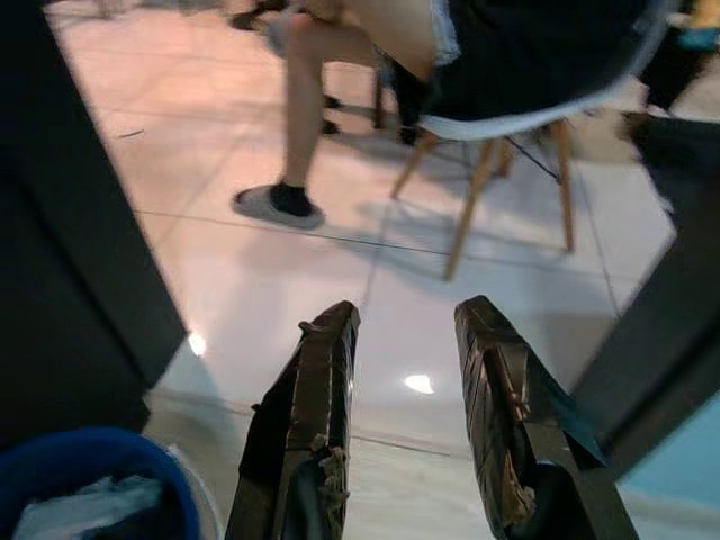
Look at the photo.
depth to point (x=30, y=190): 0.525 m.
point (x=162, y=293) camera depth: 0.821 m.
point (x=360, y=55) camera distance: 0.902 m.
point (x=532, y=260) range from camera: 1.086 m.
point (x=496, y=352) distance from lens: 0.077 m.
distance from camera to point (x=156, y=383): 0.846 m.
